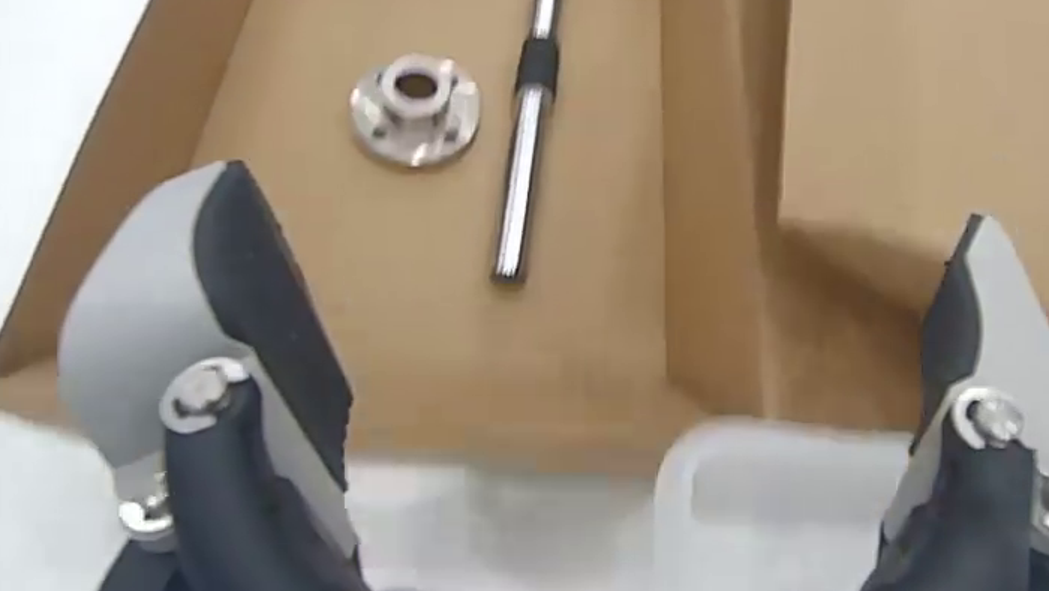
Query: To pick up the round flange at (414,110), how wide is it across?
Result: I'd estimate 0.057 m.
